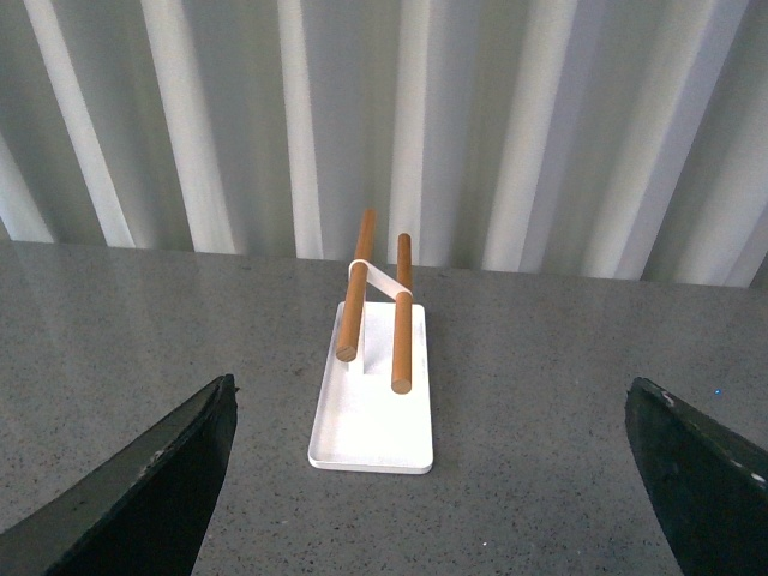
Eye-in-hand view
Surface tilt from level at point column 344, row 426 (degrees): 2
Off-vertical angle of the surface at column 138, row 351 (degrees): 90
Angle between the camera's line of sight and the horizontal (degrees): 31
